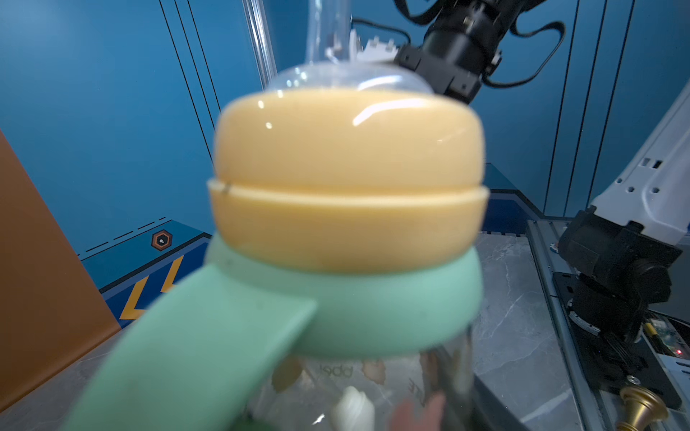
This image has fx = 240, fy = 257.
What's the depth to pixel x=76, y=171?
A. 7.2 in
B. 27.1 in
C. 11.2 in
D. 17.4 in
D.
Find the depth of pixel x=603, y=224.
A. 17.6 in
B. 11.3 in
B.
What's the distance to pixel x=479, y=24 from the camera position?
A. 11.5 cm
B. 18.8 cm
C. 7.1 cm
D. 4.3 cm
B.
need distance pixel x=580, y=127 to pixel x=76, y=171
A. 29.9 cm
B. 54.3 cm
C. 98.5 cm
C.
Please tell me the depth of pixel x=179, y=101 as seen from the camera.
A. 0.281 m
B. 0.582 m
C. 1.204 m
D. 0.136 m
B.
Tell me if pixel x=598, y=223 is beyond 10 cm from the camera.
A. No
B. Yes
B.
